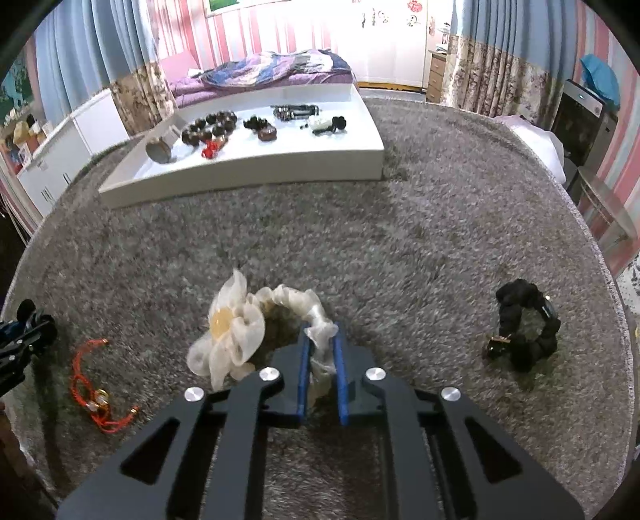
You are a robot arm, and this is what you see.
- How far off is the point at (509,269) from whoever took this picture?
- 15.3 cm
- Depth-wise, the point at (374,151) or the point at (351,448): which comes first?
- the point at (351,448)
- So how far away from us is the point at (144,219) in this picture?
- 20.7 cm
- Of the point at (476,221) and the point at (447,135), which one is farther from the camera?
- the point at (447,135)
